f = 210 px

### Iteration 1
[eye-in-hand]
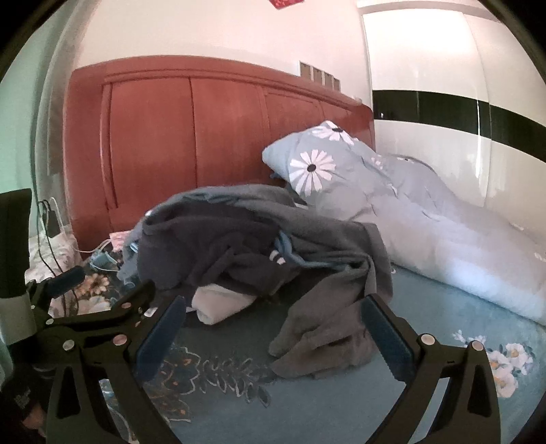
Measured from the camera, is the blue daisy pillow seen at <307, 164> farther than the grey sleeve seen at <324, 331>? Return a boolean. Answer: True
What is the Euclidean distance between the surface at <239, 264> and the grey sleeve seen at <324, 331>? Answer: 13.0 centimeters.
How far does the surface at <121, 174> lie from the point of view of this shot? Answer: 45.8 centimeters.
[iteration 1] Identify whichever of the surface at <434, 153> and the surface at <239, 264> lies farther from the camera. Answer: The surface at <434, 153>.

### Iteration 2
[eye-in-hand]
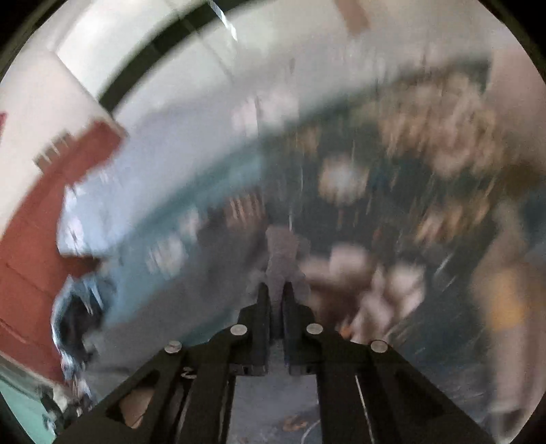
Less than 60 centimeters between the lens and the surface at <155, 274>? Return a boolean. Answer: True
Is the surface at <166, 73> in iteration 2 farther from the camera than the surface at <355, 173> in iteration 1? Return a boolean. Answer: True
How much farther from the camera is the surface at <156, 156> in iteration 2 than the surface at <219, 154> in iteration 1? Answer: 16.0 centimeters.

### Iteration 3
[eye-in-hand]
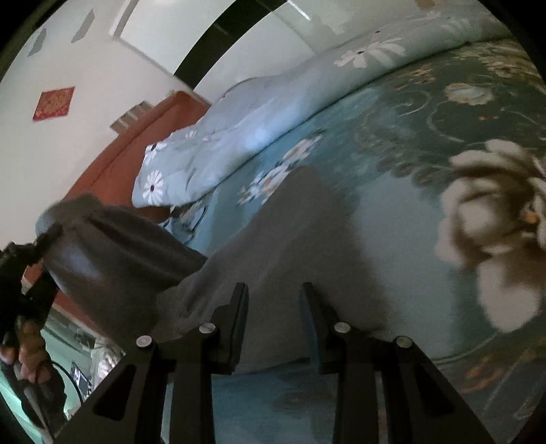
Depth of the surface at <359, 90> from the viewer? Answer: 34.2 centimeters.
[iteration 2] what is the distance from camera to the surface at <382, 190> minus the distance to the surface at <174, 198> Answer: -31.1 centimeters.
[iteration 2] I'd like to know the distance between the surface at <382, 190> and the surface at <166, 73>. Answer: 179.2 centimeters.
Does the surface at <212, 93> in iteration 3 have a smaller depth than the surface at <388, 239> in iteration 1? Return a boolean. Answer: False
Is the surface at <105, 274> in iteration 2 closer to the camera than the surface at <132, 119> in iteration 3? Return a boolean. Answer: True
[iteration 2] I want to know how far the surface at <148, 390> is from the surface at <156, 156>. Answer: 97.4 centimeters.
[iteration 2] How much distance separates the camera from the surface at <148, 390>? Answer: 4.7 centimeters.
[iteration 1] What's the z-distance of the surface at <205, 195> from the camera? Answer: 27.8 centimeters.
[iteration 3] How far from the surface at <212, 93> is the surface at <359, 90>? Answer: 175.0 centimeters.
